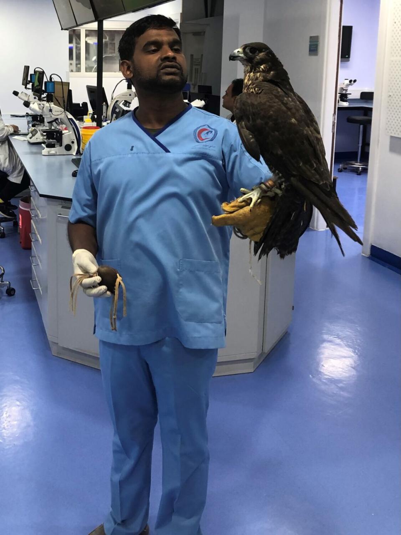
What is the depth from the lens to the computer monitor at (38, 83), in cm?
535.9
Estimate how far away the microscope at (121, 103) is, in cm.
409.4
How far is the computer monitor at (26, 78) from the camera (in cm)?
583.2
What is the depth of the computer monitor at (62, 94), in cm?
524.6
